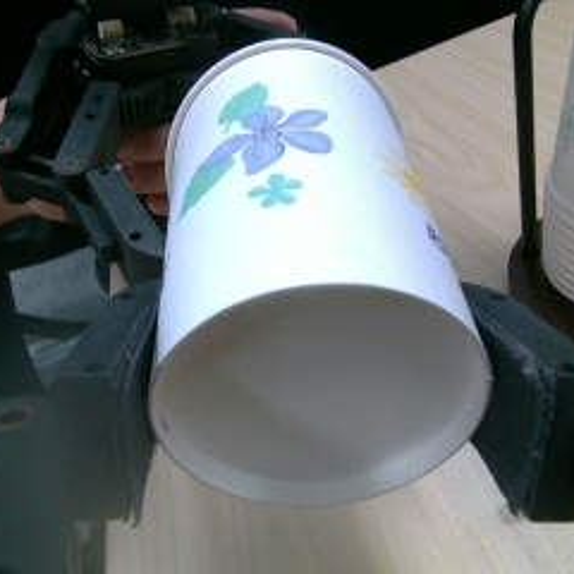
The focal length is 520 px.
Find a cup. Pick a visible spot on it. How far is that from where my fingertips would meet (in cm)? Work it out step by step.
Where the fingertips would meet: at (300, 326), depth ≈ 11.2 cm
Cup: at (321, 376), depth ≈ 7.1 cm
Forward = object depth - fingertip depth = 7.1 - 11.2 = -4.1 cm
Right of the fingertips ≈ 0.0 cm
Down from the fingertips ≈ 0.4 cm
Straight-line distance = √(forward² + right² + down²) = √((-4.1)² + 0.0² + 0.4²) = 4.1 cm
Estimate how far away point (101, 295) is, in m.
1.599
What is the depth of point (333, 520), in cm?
19.4
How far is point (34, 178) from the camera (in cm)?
15.2
